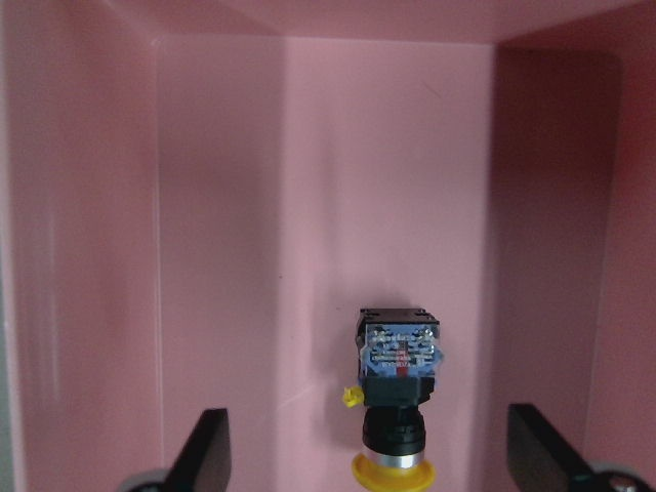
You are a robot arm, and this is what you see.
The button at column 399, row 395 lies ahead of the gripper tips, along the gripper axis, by 31 mm.
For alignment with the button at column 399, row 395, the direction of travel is right.
